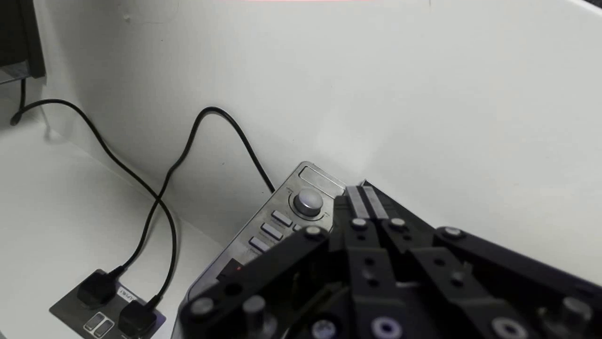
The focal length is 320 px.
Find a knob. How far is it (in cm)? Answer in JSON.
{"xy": [308, 201], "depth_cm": 36.0}
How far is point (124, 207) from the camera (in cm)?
63.6
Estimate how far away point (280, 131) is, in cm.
44.6
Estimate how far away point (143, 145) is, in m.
0.597
